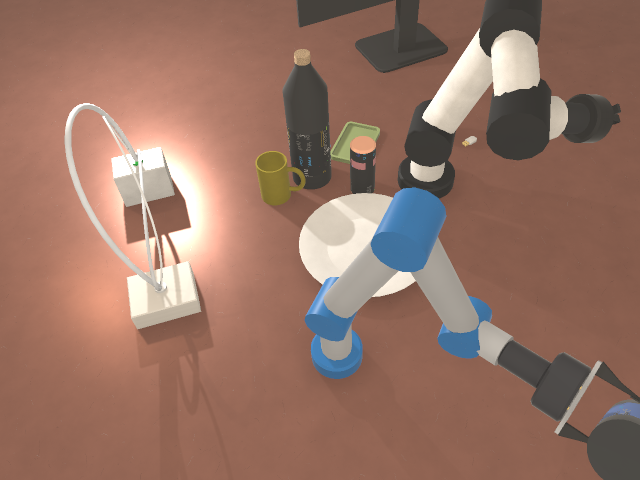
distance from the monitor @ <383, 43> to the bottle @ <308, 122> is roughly 611 mm
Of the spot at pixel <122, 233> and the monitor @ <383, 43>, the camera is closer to the spot at pixel <122, 233>.
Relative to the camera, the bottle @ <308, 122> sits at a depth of 1117 mm.
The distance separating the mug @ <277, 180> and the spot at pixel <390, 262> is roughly 561 mm.
